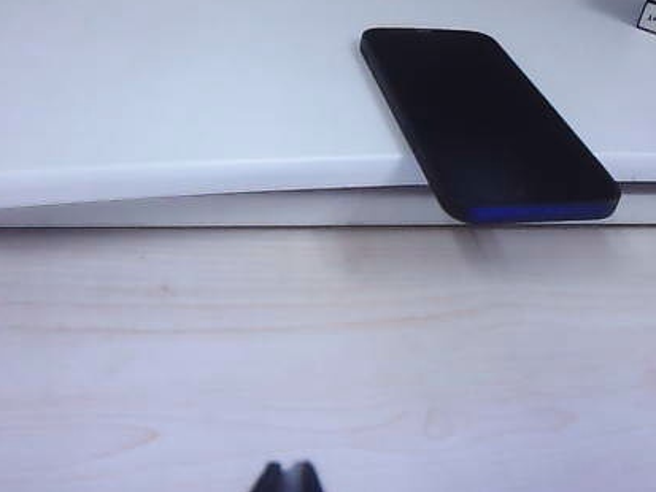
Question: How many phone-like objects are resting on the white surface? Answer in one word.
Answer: One

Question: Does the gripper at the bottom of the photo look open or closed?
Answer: It looks closed or nearly closed.

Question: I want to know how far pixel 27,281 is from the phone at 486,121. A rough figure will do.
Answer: approximately 217 mm

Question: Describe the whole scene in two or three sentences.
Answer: A dark, flat, rounded rectangular object that looks like a smartphone lies on a smooth white surface, jutting out over its edge. Below that edge is a pale surface with a wood-grain pattern. Dark gripper tips show at the bottom, and a small corner of something with a black outline peeks in at the top right.

